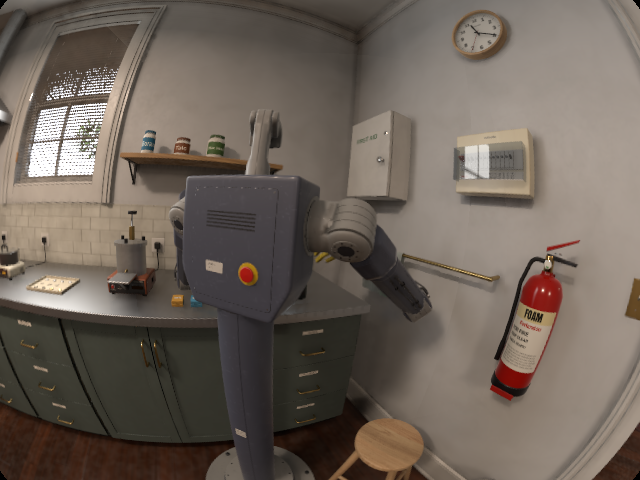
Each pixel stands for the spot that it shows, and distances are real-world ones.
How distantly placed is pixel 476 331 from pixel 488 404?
33.6cm

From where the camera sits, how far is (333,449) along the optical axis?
100.0 centimetres

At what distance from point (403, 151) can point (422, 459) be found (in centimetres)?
167.8

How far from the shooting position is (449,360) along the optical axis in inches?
33.91

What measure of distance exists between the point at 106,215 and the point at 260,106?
118.0cm

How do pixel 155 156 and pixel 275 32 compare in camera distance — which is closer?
pixel 155 156

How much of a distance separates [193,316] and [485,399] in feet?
3.954

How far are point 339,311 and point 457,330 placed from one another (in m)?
0.534

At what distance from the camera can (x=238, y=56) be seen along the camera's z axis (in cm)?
119.1

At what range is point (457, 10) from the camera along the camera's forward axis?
687 mm

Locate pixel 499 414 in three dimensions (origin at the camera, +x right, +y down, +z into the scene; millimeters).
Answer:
(718, 698, 571)

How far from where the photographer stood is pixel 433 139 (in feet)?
3.274

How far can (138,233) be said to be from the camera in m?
1.117

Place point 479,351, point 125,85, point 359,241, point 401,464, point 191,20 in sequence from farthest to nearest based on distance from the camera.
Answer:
point 191,20
point 125,85
point 479,351
point 401,464
point 359,241

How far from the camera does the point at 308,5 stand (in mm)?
1174

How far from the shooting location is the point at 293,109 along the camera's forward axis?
1427 millimetres

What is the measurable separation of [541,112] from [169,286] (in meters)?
1.748

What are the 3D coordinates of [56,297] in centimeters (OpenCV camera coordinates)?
(-110.7, 24.2, 53.0)

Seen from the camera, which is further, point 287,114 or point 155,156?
point 287,114

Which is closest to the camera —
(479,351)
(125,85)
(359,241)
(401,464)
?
(359,241)

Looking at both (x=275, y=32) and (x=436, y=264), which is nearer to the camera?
(x=436, y=264)

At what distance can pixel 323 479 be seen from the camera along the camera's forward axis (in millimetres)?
780

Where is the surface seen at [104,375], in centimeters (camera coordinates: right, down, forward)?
(-93.0, 58.5, 60.1)
